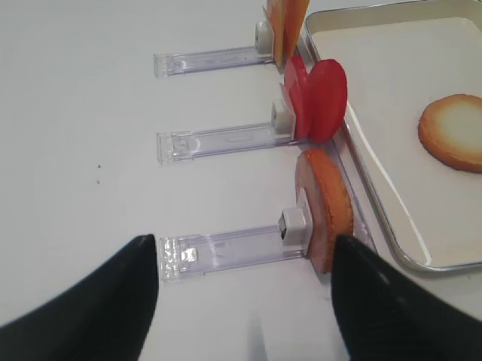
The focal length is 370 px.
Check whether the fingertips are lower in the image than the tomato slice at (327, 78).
yes
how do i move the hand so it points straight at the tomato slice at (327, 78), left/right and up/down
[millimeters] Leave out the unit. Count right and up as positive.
85, 16
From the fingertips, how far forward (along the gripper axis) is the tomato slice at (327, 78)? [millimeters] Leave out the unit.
262
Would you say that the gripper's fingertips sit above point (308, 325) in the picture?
yes
